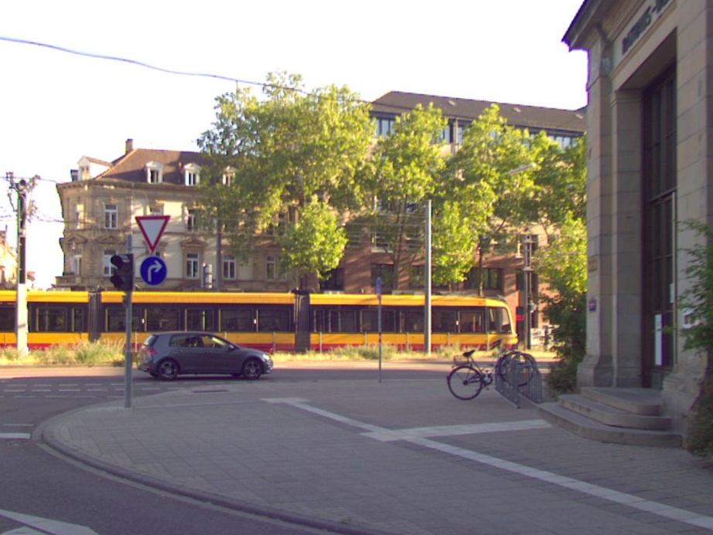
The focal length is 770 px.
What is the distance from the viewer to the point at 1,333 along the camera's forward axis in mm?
36938

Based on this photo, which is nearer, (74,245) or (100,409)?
(100,409)

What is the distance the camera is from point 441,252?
5006cm

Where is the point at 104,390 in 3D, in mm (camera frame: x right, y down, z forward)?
(-6611, 3126, 19391)

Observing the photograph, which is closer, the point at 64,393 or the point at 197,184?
the point at 64,393

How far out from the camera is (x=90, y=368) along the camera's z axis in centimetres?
2622

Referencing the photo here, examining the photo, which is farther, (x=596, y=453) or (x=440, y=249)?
(x=440, y=249)

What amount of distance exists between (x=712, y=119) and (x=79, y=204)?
57.3 metres

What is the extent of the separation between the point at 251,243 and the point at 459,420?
43.5 meters

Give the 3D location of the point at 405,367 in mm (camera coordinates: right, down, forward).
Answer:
(1922, 3993, 31978)

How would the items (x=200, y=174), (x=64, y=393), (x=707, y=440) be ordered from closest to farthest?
1. (x=707, y=440)
2. (x=64, y=393)
3. (x=200, y=174)

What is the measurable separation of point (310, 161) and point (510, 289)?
97.1ft

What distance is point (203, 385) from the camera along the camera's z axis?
2138 centimetres

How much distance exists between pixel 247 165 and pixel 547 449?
52.4m

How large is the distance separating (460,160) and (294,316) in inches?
1002

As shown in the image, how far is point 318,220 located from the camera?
156 feet

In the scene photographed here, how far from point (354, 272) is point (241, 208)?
18.3 m

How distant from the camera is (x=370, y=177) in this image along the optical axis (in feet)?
186

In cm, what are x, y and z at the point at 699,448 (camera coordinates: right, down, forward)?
(395, 206, 952)

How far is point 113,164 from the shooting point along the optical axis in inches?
2580

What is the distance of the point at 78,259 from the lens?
2371 inches

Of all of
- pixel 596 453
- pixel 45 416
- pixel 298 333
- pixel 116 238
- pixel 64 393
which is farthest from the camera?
pixel 116 238

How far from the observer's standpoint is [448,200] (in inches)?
2270
